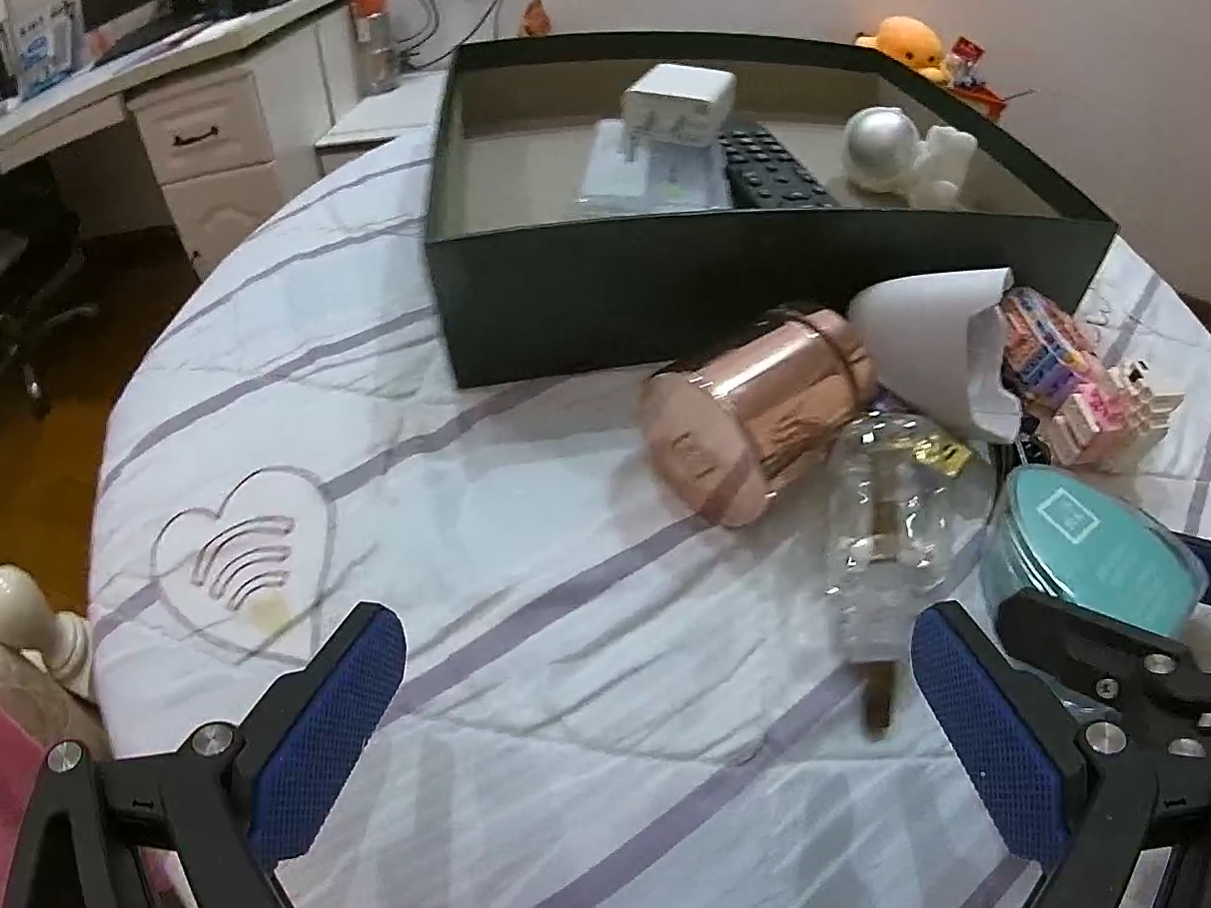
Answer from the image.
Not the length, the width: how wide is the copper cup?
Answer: about 3.8 centimeters
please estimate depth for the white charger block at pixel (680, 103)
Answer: about 23.2 centimeters
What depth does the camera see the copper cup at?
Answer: about 13.9 centimeters
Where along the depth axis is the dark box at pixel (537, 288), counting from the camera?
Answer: about 17.2 centimeters
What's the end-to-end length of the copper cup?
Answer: about 6.6 centimeters
